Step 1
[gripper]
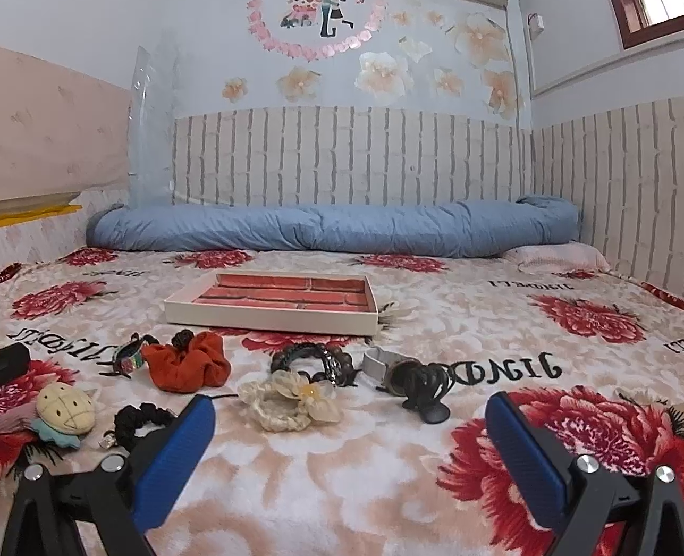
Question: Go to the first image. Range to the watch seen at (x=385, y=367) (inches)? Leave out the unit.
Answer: 12.8

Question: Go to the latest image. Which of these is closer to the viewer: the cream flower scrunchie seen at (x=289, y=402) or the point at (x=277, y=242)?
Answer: cream flower scrunchie seen at (x=289, y=402)

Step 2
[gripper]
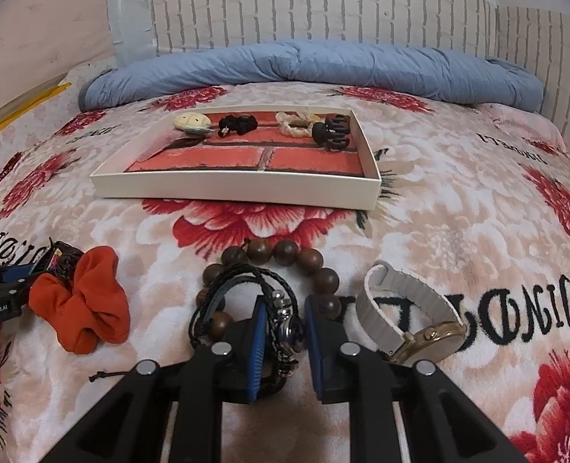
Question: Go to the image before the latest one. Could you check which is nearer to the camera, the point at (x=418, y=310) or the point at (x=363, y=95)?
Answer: point at (x=418, y=310)

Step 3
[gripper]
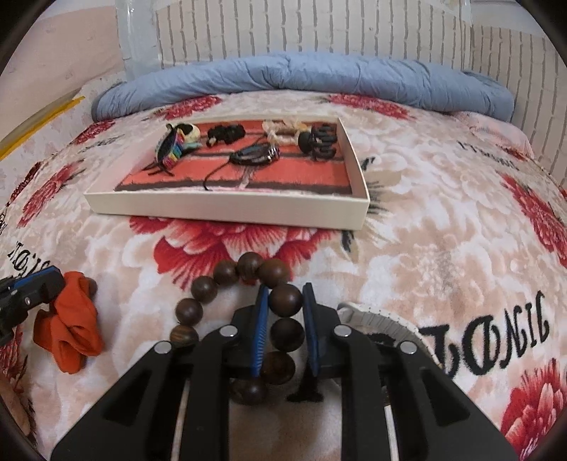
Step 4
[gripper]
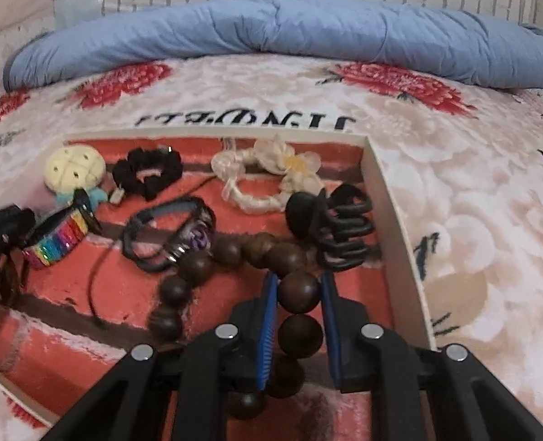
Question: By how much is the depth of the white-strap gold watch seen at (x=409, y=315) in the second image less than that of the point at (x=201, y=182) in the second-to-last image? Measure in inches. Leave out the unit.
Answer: 3.7

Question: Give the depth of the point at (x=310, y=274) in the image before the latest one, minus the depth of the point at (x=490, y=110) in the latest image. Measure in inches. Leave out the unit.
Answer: -8.6

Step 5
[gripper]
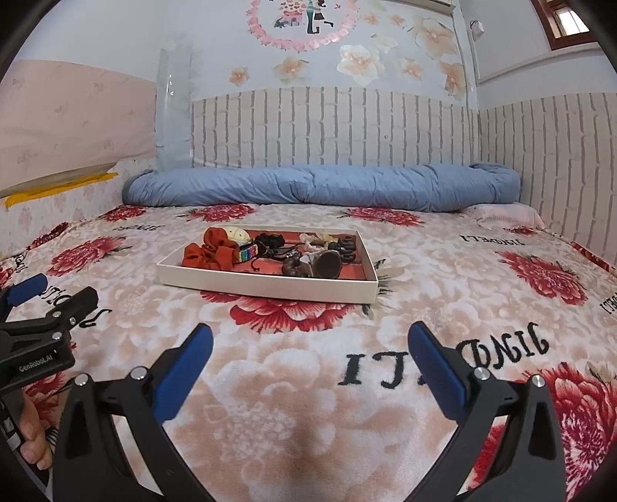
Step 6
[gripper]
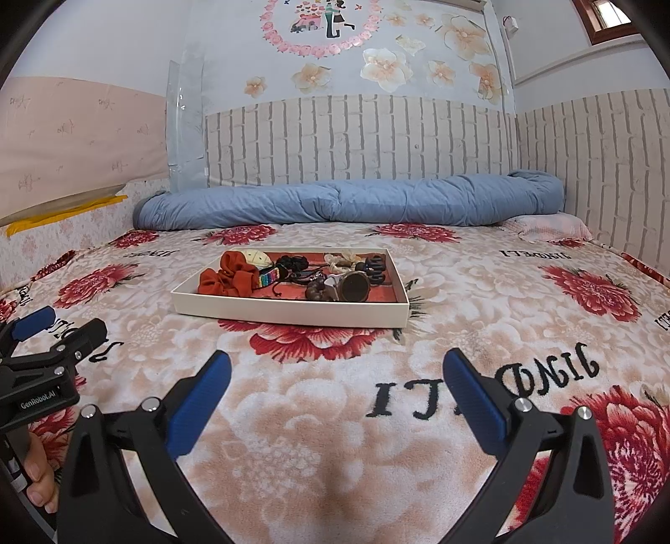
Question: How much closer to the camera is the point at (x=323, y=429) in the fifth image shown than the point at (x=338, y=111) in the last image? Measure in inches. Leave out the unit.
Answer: 39.8

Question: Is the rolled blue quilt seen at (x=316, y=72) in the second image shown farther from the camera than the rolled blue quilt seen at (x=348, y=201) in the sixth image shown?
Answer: No

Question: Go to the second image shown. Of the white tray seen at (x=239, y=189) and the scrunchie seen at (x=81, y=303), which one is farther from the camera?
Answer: white tray

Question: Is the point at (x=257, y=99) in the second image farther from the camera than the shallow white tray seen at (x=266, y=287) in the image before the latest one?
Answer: Yes

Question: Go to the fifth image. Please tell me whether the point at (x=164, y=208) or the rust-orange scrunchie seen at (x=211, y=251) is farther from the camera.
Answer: point at (x=164, y=208)

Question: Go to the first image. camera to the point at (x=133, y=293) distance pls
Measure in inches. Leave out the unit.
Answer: 23.6

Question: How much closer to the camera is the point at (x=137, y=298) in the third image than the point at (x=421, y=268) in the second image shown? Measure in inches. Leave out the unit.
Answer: 1.4

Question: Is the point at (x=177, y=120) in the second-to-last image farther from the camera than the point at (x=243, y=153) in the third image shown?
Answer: Yes

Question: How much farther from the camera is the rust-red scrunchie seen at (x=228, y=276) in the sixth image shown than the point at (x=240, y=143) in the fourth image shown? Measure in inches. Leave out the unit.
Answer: 4.9

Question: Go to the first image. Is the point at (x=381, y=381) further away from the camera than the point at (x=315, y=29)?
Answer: No

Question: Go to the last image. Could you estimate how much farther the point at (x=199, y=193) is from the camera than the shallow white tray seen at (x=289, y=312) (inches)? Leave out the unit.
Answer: 27.2

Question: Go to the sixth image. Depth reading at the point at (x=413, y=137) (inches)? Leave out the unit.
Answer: 46.2

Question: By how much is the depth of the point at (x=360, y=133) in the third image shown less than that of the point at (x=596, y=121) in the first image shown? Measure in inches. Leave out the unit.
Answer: 21.0

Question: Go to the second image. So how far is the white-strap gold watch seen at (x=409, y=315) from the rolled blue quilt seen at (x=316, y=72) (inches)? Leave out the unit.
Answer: 30.3

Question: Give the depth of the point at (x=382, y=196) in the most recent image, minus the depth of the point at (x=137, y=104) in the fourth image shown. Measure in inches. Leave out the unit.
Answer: 21.4

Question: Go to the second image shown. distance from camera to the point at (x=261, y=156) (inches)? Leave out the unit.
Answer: 12.0

